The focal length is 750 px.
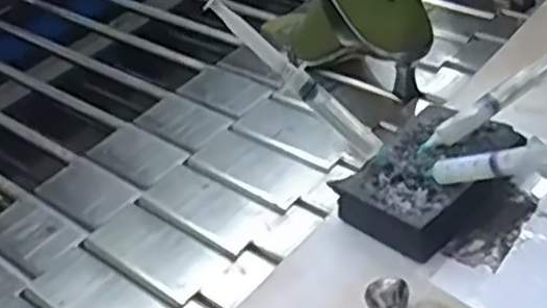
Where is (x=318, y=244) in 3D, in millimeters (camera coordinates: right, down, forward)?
(33, 66, 547)

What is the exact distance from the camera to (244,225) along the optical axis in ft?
2.096

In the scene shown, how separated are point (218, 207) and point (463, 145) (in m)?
0.225

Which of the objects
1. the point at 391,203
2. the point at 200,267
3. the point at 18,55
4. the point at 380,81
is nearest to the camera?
the point at 391,203

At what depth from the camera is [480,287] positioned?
0.487m

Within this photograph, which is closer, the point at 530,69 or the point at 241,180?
the point at 530,69

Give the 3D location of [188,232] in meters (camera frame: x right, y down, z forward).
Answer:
(-0.073, 0.067, 0.643)

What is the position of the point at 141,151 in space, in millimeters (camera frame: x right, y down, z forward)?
(-129, -3, 737)

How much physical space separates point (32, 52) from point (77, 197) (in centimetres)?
31.3

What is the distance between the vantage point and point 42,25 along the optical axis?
1.013 m

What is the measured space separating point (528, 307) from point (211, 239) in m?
0.268

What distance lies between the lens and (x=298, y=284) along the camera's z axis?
0.517 m

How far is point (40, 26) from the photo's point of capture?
101.0 centimetres

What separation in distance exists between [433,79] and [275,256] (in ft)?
0.959

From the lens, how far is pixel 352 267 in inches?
20.37

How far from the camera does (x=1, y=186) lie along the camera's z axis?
2.388 feet

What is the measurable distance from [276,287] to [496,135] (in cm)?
20.1

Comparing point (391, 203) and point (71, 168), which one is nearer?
point (391, 203)

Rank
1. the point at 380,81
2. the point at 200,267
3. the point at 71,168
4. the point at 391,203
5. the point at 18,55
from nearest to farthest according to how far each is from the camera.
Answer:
the point at 391,203, the point at 200,267, the point at 71,168, the point at 380,81, the point at 18,55

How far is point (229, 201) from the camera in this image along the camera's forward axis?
667 millimetres

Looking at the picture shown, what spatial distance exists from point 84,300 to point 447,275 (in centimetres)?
28.6

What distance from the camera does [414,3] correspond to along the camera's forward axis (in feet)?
2.253

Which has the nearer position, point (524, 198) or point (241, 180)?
point (524, 198)
